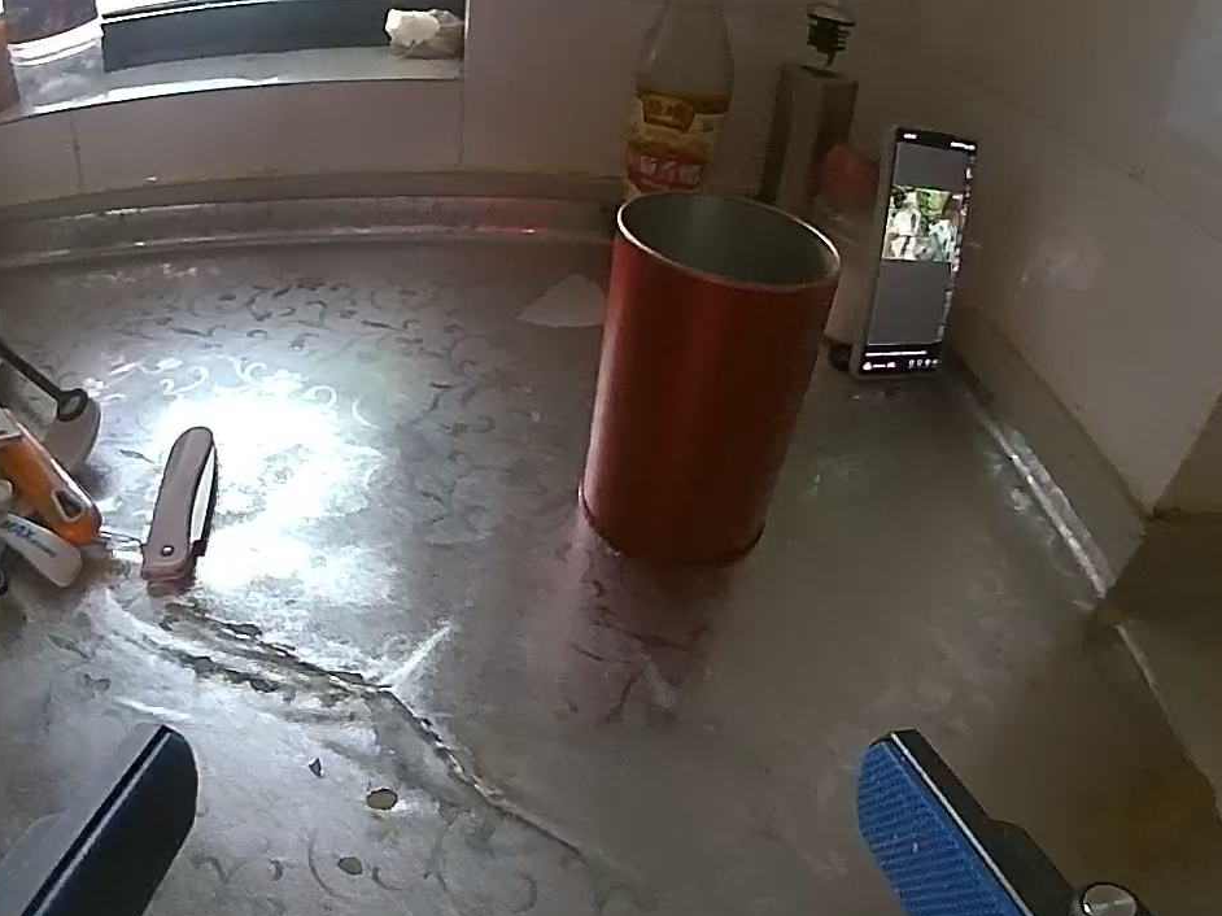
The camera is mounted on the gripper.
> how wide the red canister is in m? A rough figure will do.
0.08
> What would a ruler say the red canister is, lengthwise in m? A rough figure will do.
0.16
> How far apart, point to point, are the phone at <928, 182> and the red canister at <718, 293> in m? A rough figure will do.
0.25
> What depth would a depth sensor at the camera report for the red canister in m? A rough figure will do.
0.26
